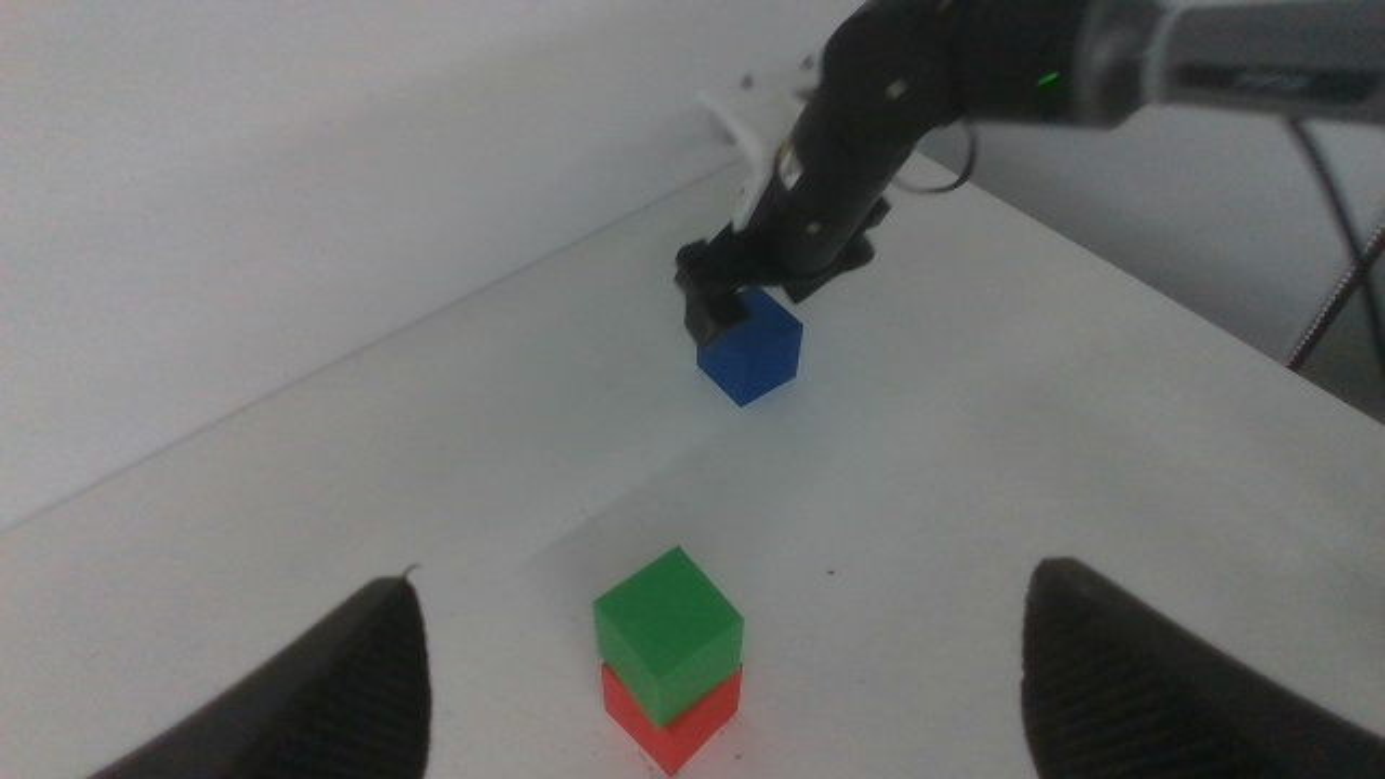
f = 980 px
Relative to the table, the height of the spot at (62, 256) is 0.159 m.
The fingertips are 0.395 m off the table.
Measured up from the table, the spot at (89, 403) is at 0.062 m.
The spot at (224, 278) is 0.102 m above the table.
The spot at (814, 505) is 0.000 m above the table.
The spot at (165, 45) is 0.246 m above the table.
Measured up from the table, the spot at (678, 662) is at 0.107 m.
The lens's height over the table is 0.504 m.
